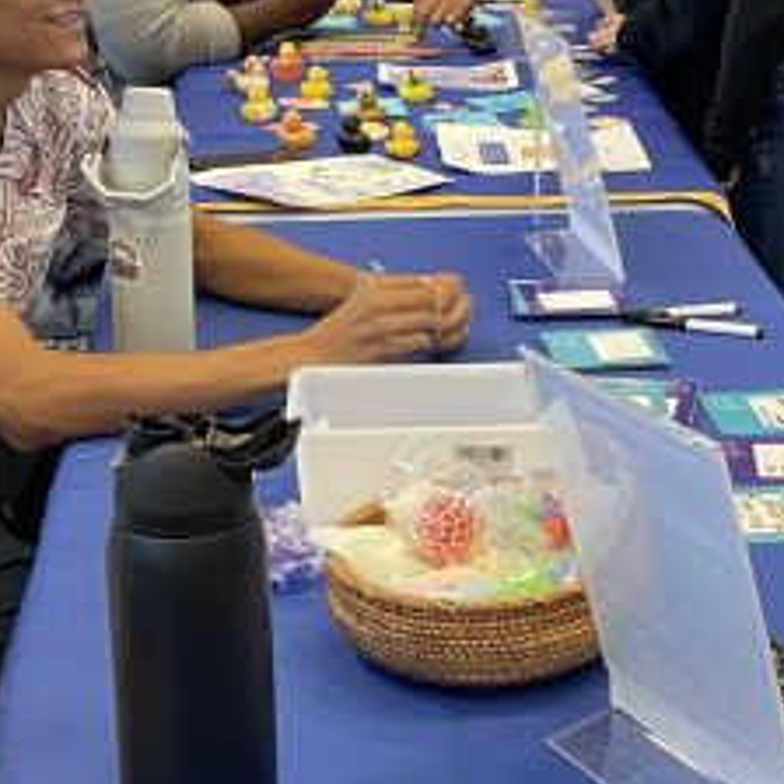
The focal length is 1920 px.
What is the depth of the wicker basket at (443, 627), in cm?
136.2
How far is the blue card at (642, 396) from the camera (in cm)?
185.2
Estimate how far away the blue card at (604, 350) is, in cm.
200.4
